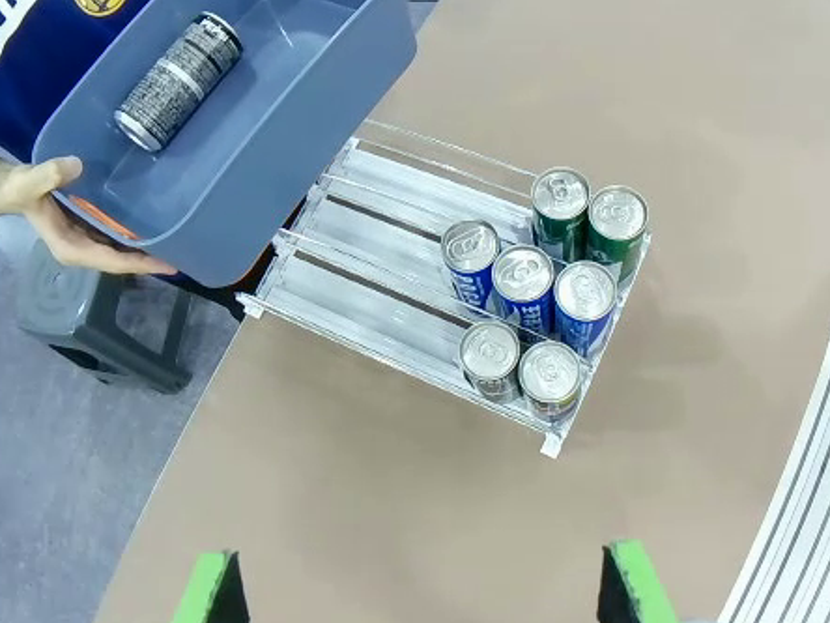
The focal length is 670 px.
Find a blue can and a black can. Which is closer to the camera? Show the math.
Blue can: at (522, 277), depth ≈ 55.1 cm
Black can: at (206, 53), depth ≈ 48.6 cm
Depths: 48.6 < 55.1
Closer: black can
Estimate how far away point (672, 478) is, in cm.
62.0
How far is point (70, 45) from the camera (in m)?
0.52
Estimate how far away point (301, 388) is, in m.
0.71
